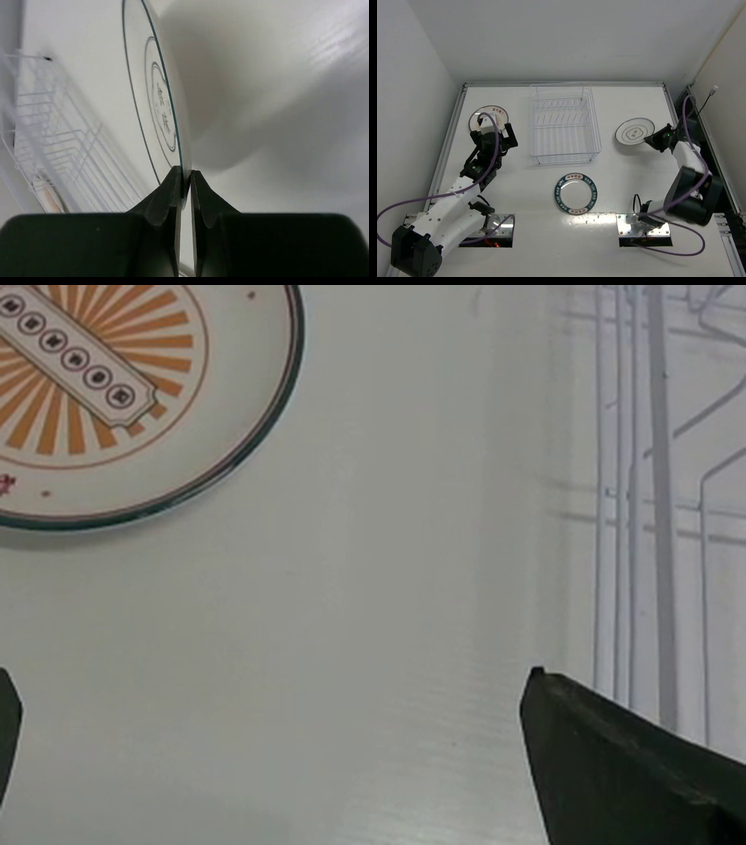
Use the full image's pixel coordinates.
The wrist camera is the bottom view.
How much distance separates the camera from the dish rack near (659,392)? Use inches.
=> The dish rack near (659,392) sits about 16.6 inches away.
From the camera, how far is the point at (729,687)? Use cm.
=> 36.6 centimetres or so.
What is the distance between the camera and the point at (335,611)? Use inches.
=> Estimated at 13.9 inches.
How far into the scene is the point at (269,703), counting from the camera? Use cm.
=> Close to 33.4 centimetres.
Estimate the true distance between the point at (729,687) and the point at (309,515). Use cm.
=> The distance is about 19.0 centimetres.
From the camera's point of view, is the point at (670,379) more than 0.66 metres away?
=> nope
